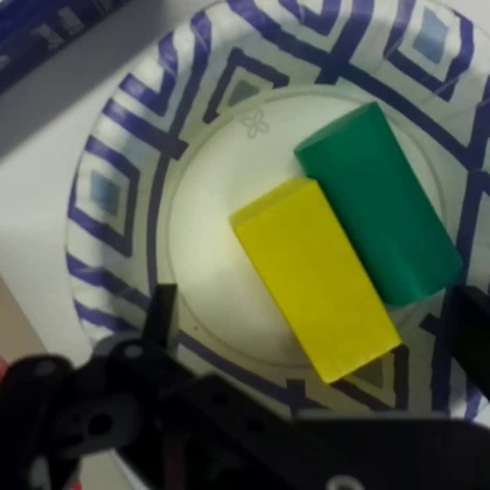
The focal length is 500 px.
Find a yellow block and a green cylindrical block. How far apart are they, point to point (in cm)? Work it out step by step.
Yellow block: at (292, 239), depth ≈ 15.7 cm
Green cylindrical block: at (350, 155), depth ≈ 16.0 cm
Difference across the image ≈ 3.3 cm
Depth difference = 16.0 − 15.7 = 0.3 cm
Straight-line distance = √(difference across the image² + depth difference²) = √(3.3² + 0.3²) = 3.3 cm
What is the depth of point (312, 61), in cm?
15.8
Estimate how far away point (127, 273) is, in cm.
16.0
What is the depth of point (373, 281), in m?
0.170
